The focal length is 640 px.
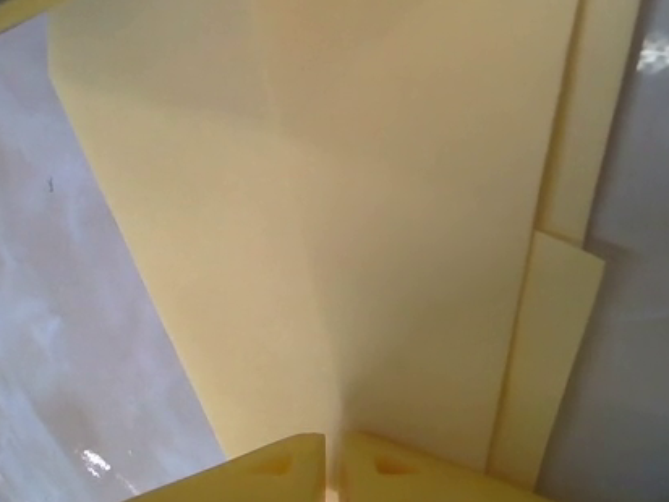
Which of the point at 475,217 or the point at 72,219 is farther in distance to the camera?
the point at 72,219

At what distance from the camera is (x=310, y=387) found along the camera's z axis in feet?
0.314

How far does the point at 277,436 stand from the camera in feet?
0.338

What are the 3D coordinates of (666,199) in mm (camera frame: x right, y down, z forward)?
(32, -5, 60)

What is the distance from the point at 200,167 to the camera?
0.099 meters

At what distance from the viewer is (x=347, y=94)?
7.9 cm

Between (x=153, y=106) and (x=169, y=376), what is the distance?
49 millimetres

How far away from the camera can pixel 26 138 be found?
0.421 ft

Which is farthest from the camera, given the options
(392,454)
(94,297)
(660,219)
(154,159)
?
(94,297)

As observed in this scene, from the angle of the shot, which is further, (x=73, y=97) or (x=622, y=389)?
(x=73, y=97)

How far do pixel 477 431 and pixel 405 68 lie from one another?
45mm

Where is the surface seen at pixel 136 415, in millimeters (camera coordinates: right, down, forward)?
(-40, 33, 129)

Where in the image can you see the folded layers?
(365,153)

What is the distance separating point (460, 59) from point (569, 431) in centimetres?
4.3

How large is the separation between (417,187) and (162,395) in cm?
7.1

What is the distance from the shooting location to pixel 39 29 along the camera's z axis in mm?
116

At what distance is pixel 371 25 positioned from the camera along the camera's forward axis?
7.4 cm

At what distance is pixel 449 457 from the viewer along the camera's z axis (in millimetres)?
84
